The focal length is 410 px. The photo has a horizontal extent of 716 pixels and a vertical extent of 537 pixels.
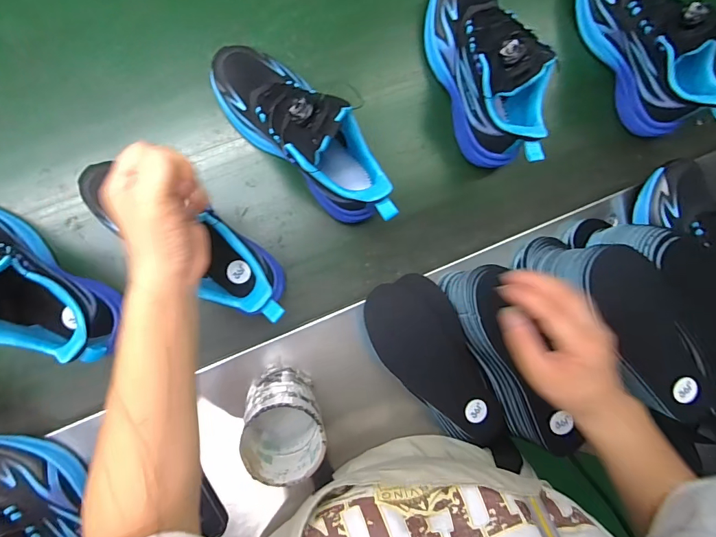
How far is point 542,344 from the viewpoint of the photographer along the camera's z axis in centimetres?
31.1

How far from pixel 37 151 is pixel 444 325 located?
0.496 meters

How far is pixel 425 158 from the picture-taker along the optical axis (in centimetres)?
56.3

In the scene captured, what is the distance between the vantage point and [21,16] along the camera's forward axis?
18.07 inches

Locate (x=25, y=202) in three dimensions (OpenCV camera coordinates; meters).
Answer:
(-0.377, -0.073, 0.460)

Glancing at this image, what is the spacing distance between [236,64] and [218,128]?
0.079m

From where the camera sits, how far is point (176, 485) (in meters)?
0.281

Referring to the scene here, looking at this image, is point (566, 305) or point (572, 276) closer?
point (566, 305)

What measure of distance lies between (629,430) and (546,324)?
0.095m

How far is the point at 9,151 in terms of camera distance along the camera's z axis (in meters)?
0.458

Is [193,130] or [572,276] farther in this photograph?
[193,130]

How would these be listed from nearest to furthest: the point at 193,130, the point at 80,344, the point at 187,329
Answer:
the point at 187,329 < the point at 80,344 < the point at 193,130

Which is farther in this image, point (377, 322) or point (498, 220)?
point (498, 220)

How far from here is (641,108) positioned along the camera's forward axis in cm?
55.4

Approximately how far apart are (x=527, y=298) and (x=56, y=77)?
54.3cm

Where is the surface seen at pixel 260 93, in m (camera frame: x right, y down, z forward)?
(-0.103, -0.184, 0.439)

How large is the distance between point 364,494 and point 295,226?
0.326 meters

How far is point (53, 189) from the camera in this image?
18.32 inches

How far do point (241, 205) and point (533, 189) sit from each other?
39.0 cm

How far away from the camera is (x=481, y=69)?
0.452 metres

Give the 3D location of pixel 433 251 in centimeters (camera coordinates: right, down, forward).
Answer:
(10.0, -2.1, 54.6)

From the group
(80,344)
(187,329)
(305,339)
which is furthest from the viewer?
(305,339)

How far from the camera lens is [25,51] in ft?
1.502
